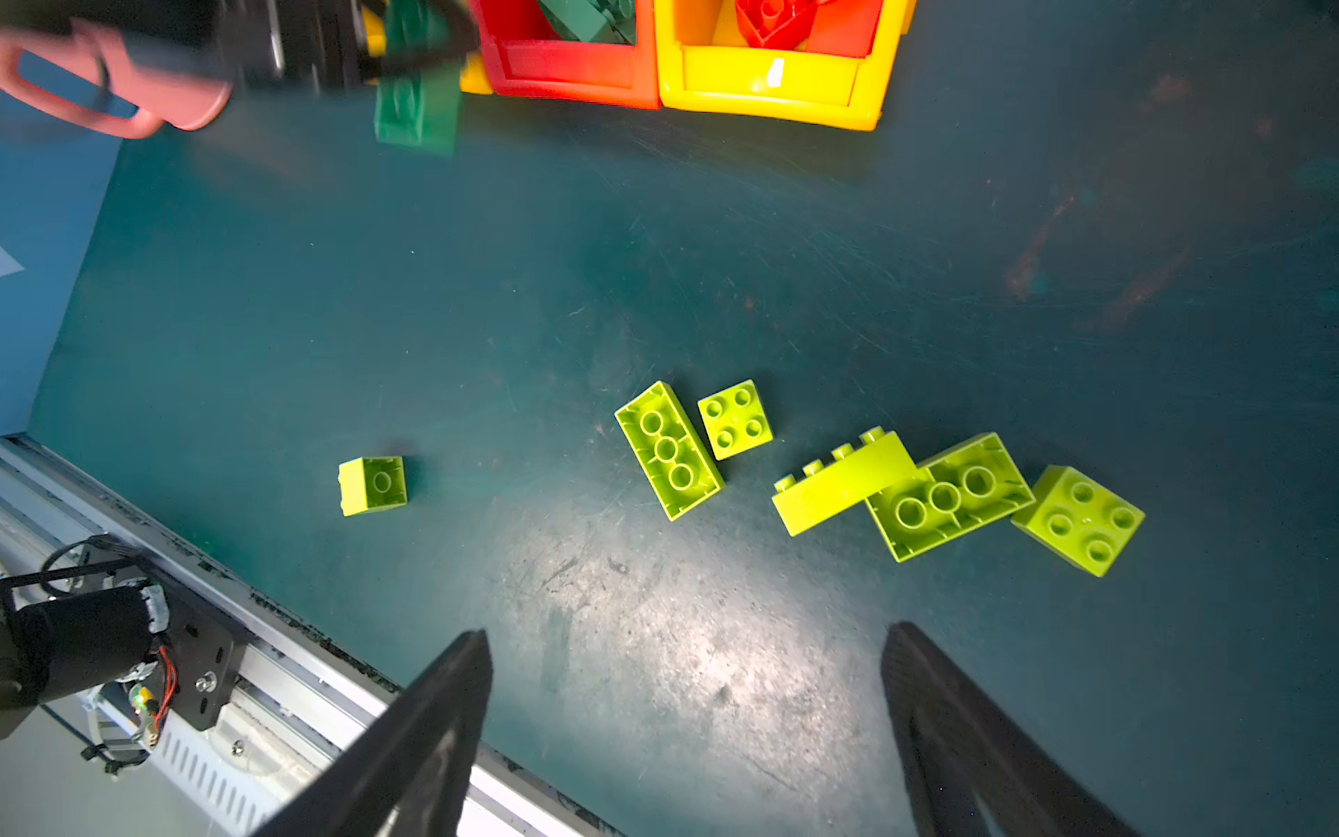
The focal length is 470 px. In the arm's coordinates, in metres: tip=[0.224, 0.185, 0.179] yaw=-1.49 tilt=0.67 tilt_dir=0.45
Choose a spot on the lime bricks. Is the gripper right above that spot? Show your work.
Lime bricks: at (669, 449)
Spot straight below the gripper: (763, 555)
Offset right in the image ≈ -0.049 m
Offset up in the image ≈ 0.054 m
Image right, in the arm's axes = (cos(yaw), sin(yaw)) = (cos(-1.49), sin(-1.49)) = (0.081, -0.997)
Image up, in the arm's axes = (-sin(yaw), cos(yaw)) = (0.997, 0.081)
Move = offset right · image right + offset up · image up = -0.049 · (0.081, -0.997) + 0.054 · (0.997, 0.081) = (0.050, 0.053) m
Goal = tip + move = (0.224, 0.185) + (0.050, 0.053) = (0.274, 0.238) m
Distance to move = √(0.050² + 0.053²) = 0.073 m
Lined up (within 0.02 m)? 0.073 ≥ 0.02, so no
